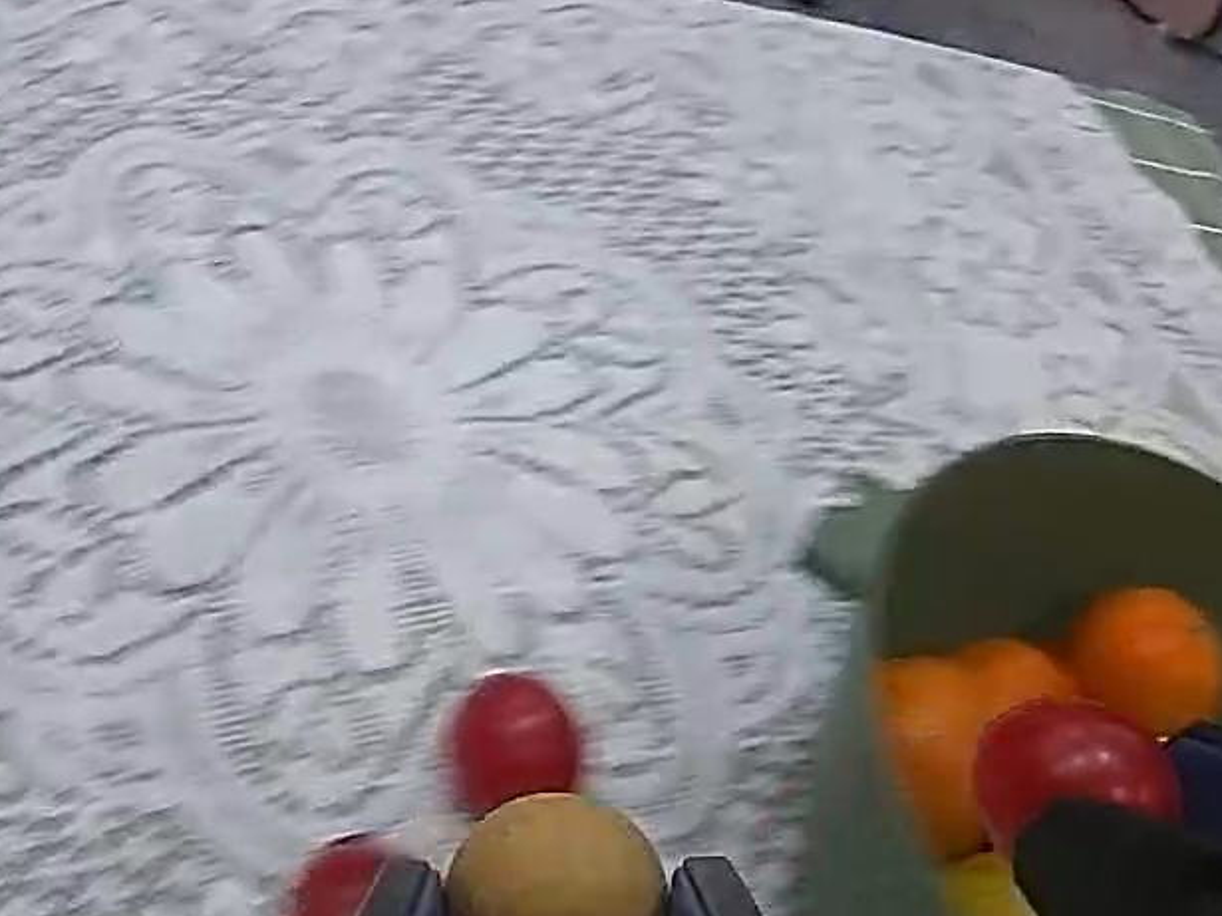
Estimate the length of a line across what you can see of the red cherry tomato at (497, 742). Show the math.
Physical span ≈ 2.7 cm
Endpoints: (449, 757), (573, 720)
Apparent span = sqrt((573 - 449)^2 + (757 - 720)^2) = 129 px
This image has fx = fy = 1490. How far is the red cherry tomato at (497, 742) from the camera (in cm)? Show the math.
Distance from the camera = focal length * physical span / apparent span = 1490 * 2.7 / 129 = 31.2 cm
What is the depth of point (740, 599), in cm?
39.3
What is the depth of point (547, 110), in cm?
52.5
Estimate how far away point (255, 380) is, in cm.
38.2
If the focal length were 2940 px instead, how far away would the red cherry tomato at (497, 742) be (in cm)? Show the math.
Distance from the camera = focal length * physical span / apparent span = 2940 * 2.7 / 129 = 61.5 cm
